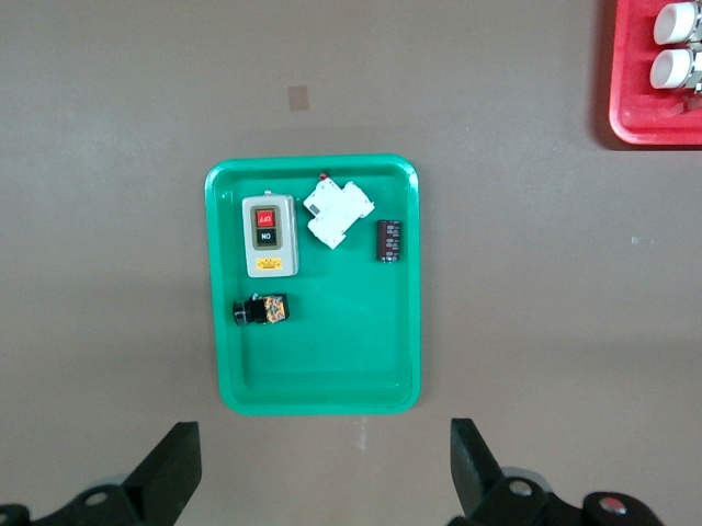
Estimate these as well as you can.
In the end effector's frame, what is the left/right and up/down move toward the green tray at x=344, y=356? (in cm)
left: 0.3 centimetres, down: 9.4 centimetres
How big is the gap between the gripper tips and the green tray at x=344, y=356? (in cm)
41.6 centimetres
